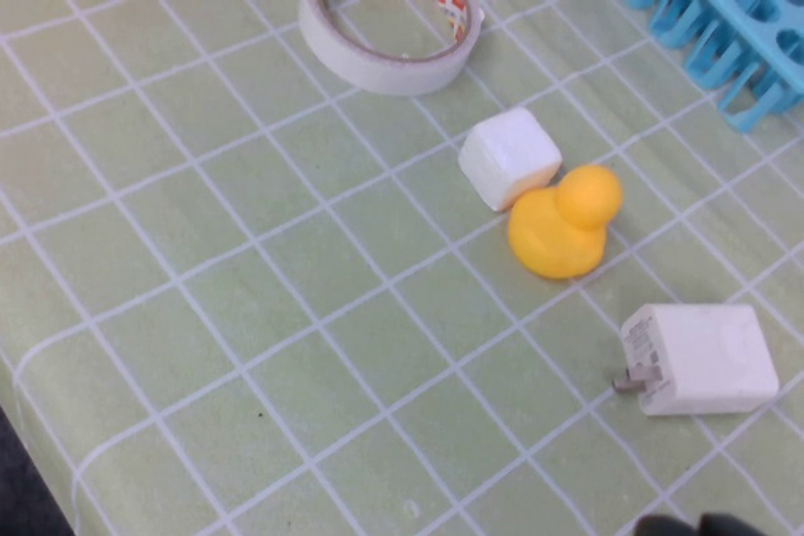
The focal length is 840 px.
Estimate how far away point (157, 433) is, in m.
0.333
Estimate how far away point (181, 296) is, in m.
0.361
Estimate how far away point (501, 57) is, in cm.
47.1
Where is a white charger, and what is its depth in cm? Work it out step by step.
Location: (700, 358)
Endpoints: (697, 304), (697, 414)
Span in pixels = 414 - 304 = 110 px
Physical span: about 5.0 cm
Depth = focal length * physical span / span in pixels = 840 * 5.0 / 110 = 38.2 cm
